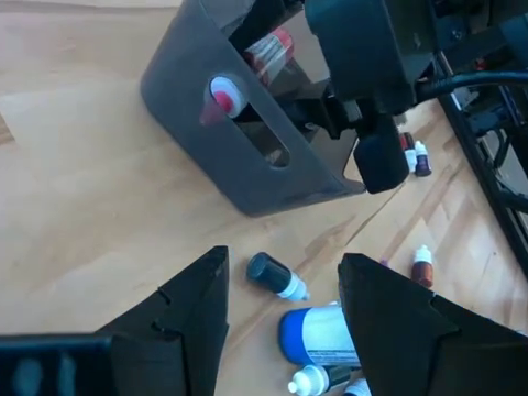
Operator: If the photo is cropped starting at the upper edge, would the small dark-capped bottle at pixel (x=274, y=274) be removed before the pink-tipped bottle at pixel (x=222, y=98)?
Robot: no
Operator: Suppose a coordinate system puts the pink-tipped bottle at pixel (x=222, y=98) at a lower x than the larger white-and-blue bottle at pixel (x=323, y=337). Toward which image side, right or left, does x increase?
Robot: right
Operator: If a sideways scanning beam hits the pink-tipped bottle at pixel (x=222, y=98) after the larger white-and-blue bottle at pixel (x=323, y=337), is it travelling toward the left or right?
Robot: left
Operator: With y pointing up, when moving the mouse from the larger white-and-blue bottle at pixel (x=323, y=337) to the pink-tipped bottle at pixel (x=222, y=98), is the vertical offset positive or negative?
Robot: positive
